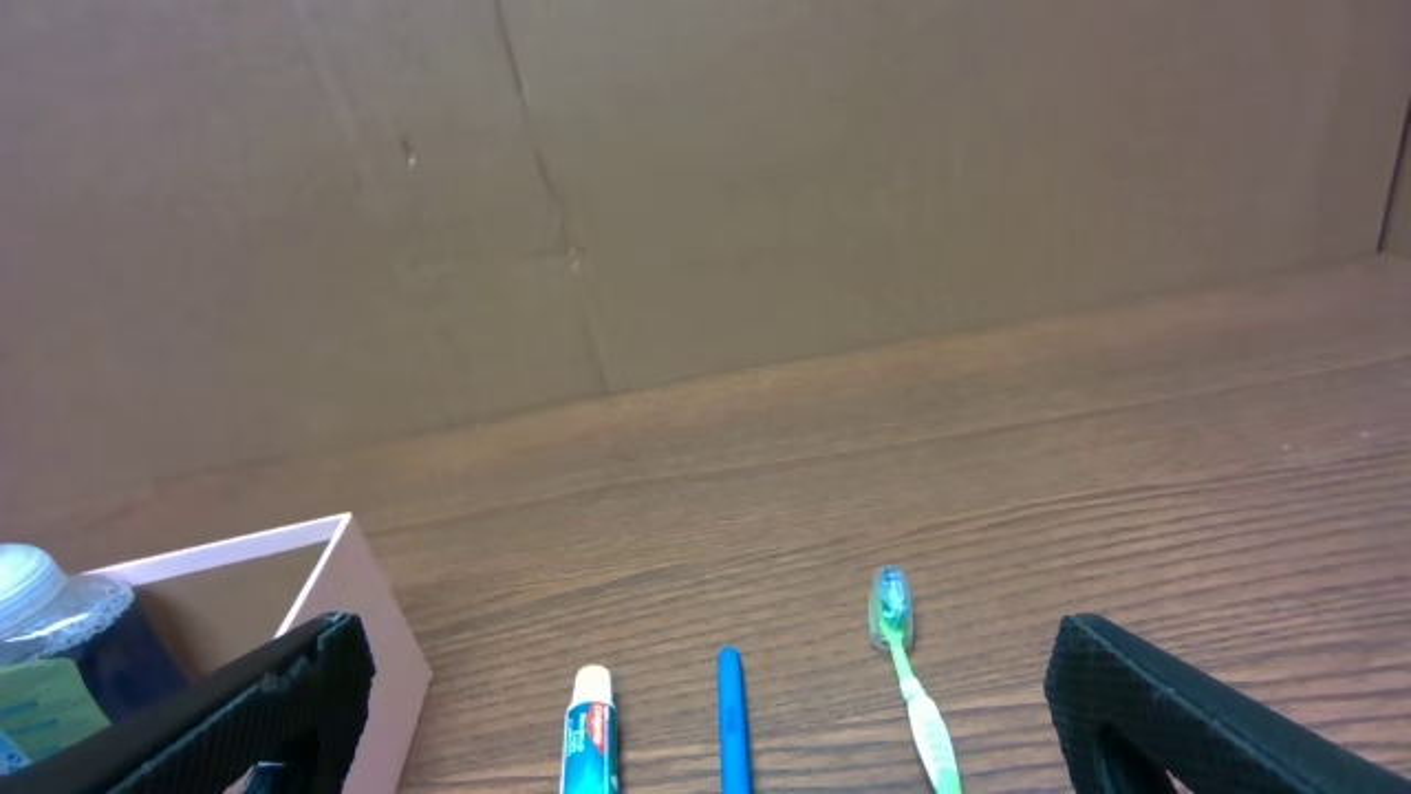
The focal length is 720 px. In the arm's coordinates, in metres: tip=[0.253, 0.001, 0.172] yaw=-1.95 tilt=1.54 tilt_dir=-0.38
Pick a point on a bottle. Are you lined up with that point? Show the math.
Bottle: pixel (71, 616)
Spot straight below the gripper: below the image
Offset right in the image ~ -0.285 m
Offset up in the image ~ 0.152 m
Image right, in the arm's axes = (cos(yaw), sin(yaw)) = (cos(-1.95), sin(-1.95)) = (-0.370, -0.929)
Image up, in the arm's axes = (-sin(yaw), cos(yaw)) = (0.929, -0.370)
Move = offset right * image right + offset up * image up = -0.285 * (-0.370, -0.929) + 0.152 * (0.929, -0.370) = (0.247, 0.209) m
Goal = tip + move = (0.253, 0.001) + (0.247, 0.209) = (0.500, 0.210) m
Distance to move = sqrt(0.247**2 + 0.209**2) = 0.324 m
Lined up (within 0.02 m)? 0.324 >= 0.02, so no
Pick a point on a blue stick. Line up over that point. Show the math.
Blue stick: pixel (733, 687)
Spot straight below the gripper: below the image
Offset right in the image ~ -0.020 m
Offset up in the image ~ 0.151 m
Image right, in the arm's axes = (cos(yaw), sin(yaw)) = (cos(-1.95), sin(-1.95)) = (-0.370, -0.929)
Image up, in the arm's axes = (-sin(yaw), cos(yaw)) = (0.929, -0.370)
Move = offset right * image right + offset up * image up = -0.020 * (-0.370, -0.929) + 0.151 * (0.929, -0.370) = (0.148, -0.037) m
Goal = tip + move = (0.253, 0.001) + (0.148, -0.037) = (0.401, -0.036) m
Distance to move = sqrt(0.148**2 + (-0.037)**2) = 0.153 m
Lined up to begin with (within 0.02 m)? 0.153 >= 0.02, so no
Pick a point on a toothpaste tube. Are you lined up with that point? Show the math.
Toothpaste tube: pixel (589, 720)
Spot straight below the gripper: below the image
Offset right in the image ~ -0.080 m
Offset up in the image ~ 0.136 m
Image right, in the arm's axes = (cos(yaw), sin(yaw)) = (cos(-1.95), sin(-1.95)) = (-0.370, -0.929)
Image up, in the arm's axes = (-sin(yaw), cos(yaw)) = (0.929, -0.370)
Move = offset right * image right + offset up * image up = -0.080 * (-0.370, -0.929) + 0.136 * (0.929, -0.370) = (0.156, 0.024) m
Goal = tip + move = (0.253, 0.001) + (0.156, 0.024) = (0.409, 0.025) m
Distance to move = sqrt(0.156**2 + 0.024**2) = 0.158 m
Lined up (within 0.02 m)? 0.158 >= 0.02, so no
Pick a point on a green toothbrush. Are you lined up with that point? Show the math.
Green toothbrush: pixel (889, 605)
Spot straight below the gripper: below the image
Offset right in the image ~ 0.053 m
Offset up in the image ~ 0.179 m
Image right, in the arm's axes = (cos(yaw), sin(yaw)) = (cos(-1.95), sin(-1.95)) = (-0.370, -0.929)
Image up, in the arm's axes = (-sin(yaw), cos(yaw)) = (0.929, -0.370)
Move = offset right * image right + offset up * image up = 0.053 * (-0.370, -0.929) + 0.179 * (0.929, -0.370) = (0.147, -0.115) m
Goal = tip + move = (0.253, 0.001) + (0.147, -0.115) = (0.400, -0.114) m
Distance to move = sqrt(0.147**2 + (-0.115)**2) = 0.187 m
Lined up (within 0.02 m)? 0.187 >= 0.02, so no
